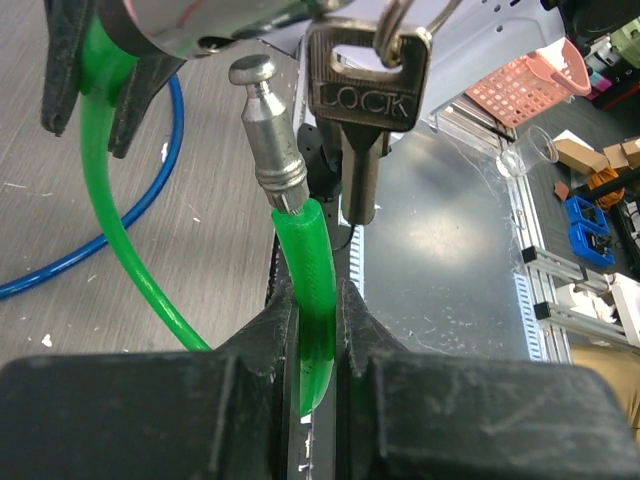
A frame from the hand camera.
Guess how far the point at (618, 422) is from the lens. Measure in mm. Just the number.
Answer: 32
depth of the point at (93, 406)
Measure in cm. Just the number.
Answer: 3.2
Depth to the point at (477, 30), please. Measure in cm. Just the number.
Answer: 35.7
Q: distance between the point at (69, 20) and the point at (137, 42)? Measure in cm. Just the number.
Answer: 3.7
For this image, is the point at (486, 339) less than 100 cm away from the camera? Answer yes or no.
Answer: yes
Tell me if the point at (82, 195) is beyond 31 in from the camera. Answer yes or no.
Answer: no
